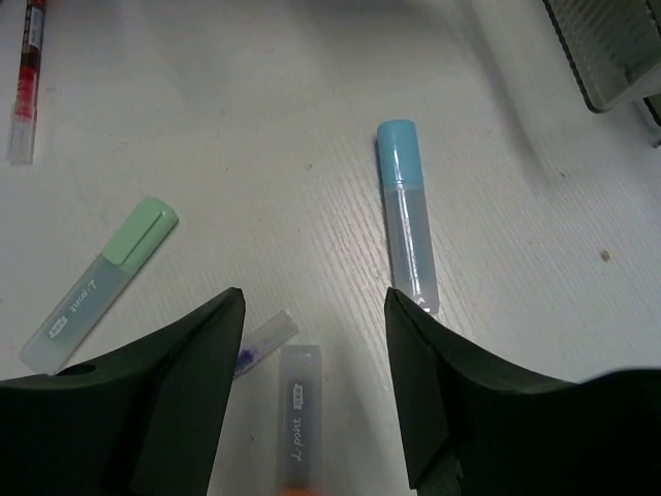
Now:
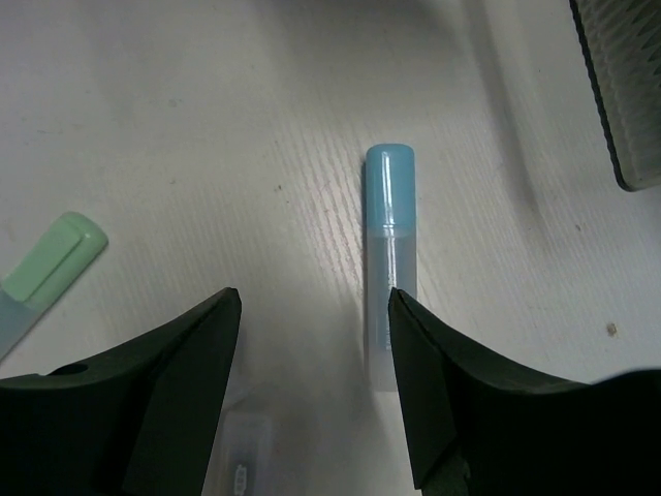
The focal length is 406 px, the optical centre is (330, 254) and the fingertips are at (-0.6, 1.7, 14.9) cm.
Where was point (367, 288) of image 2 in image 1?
[389, 238]
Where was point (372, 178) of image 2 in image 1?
[383, 149]
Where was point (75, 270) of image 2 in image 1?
[156, 240]
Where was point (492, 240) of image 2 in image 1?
[489, 191]
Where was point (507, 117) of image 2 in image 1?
[503, 89]
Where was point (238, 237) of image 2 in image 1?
[279, 207]
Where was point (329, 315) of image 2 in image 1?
[359, 262]
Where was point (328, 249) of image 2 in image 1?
[354, 210]
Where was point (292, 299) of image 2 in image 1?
[327, 252]
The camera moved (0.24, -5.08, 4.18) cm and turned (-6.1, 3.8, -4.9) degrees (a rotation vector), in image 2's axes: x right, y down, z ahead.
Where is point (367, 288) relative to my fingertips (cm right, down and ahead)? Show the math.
In image 1: (389, 238)
Lens distortion: small
Corrected for the turn = (389, 238) rotated by (6.1, -3.8, 4.9) degrees = (365, 199)
Disparity in y = 199 − 288 = -89 px
Pixels from centre = 199 − 254 = -55 px
Depth = (focal length × move down − pixels from centre × move ahead) ÷ disparity = (406 × (-5.08) − (-55) × 4.18) ÷ (-89) = (-2062.48 − (-229.9)) ÷ (-89) = -1832.58 ÷ (-89) = 20.6 cm
Right of the camera = (x − centre x) × depth ÷ focal length = (367 − 330) × 20.6 ÷ 406 = 1.9 cm
Down from the camera = (y − centre y) × depth ÷ focal length = (288 − 254) × 20.6 ÷ 406 = 1.7 cm
From the fingertips = (right, down, depth) − fingertips = (1.9, 1.7, 20.6) − (-0.6, 1.7, 14.9) = (2.5, 0.0, 5.7) cm
If I closed now, would that point be between the fingertips? no
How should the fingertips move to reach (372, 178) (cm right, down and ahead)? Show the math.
In image 1: (383, 149)
Lens distortion: small
Corrected for the turn = (383, 149) rotated by (6.1, -3.8, 4.9) degrees = (368, 106)
Disparity in y = 106 − 178 = -72 px
Pixels from centre = 106 − 254 = -148 px
Depth = (focal length × move down − pixels from centre × move ahead) ÷ disparity = (406 × (-5.08) − (-148) × 4.18) ÷ (-72) = (-2062.48 − (-618.64)) ÷ (-72) = -1443.84 ÷ (-72) = 20.1 cm
Right of the camera = (x − centre x) × depth ÷ focal length = (372 − 330) × 20.1 ÷ 406 = 2.1 cm
Down from the camera = (y − centre y) × depth ÷ focal length = (178 − 254) × 20.1 ÷ 406 = -3.8 cm
From the fingertips = (right, down, depth) − fingertips = (2.1, -3.8, 20.1) − (-0.6, 1.7, 14.9) = (2.7, -5.5, 5.2) cm
If I closed now, would that point be between the fingertips? no
